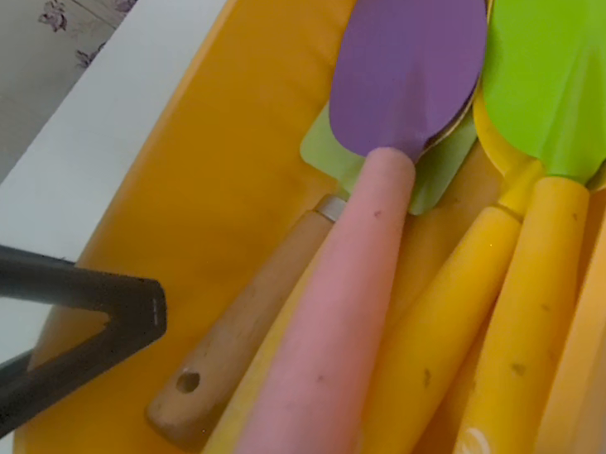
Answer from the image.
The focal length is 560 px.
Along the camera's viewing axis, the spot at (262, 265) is 20.9 centimetres out.
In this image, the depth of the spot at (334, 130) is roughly 21.8 centimetres.
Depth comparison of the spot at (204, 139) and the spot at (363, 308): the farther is the spot at (204, 139).
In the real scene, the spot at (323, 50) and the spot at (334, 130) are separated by 3.9 centimetres, point to point.
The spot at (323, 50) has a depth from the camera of 23.7 centimetres.
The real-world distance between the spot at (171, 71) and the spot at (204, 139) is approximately 16.1 centimetres.
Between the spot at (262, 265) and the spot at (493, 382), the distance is 10.4 centimetres.
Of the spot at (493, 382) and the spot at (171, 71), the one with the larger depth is the spot at (171, 71).
